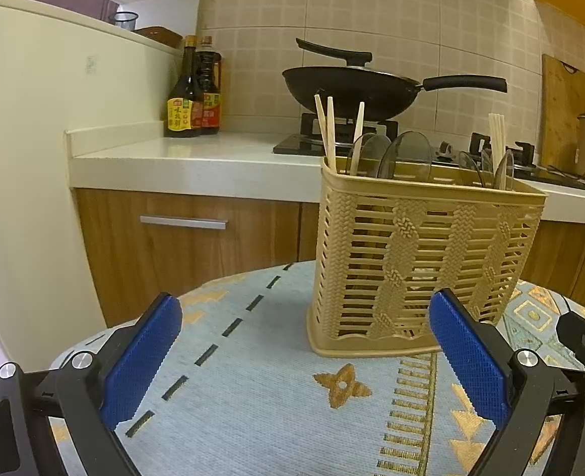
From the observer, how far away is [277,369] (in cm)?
22.4

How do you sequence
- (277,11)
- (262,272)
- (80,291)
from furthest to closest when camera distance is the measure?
(277,11)
(80,291)
(262,272)

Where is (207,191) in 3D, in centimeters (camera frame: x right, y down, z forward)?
(-11.8, -6.3, 41.6)

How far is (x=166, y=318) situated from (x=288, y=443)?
12.5cm

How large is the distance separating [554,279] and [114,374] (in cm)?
69.8

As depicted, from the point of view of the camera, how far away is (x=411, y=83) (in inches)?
20.69

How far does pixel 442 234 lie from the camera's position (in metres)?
0.19

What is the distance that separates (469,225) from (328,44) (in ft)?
2.89

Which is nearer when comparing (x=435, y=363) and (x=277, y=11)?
(x=435, y=363)

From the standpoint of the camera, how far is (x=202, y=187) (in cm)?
41.5

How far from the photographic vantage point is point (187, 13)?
0.79 m

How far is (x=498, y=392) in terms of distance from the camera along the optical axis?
60mm

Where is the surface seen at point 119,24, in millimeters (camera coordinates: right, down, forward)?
(-487, -564, 596)

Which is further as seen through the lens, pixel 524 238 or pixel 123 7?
pixel 123 7

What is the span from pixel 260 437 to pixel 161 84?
817 mm

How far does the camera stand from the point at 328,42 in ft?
2.74

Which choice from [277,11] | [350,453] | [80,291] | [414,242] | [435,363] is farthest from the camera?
[277,11]

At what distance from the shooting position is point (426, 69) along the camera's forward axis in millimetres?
836

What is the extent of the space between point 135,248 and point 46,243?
163 millimetres

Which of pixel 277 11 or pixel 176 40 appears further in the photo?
pixel 277 11

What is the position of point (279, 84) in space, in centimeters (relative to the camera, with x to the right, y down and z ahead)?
(-4.4, -48.3, 89.8)

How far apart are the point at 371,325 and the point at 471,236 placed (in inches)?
3.98

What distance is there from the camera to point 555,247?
0.43 metres
